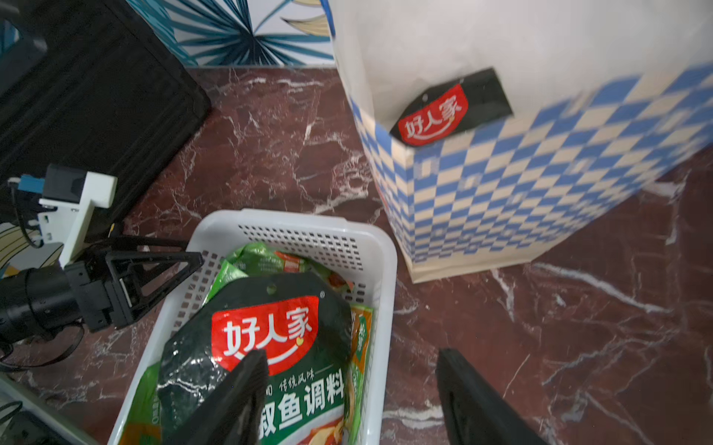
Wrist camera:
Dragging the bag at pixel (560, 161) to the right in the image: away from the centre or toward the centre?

away from the centre

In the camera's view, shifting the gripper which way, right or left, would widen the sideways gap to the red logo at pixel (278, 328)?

right

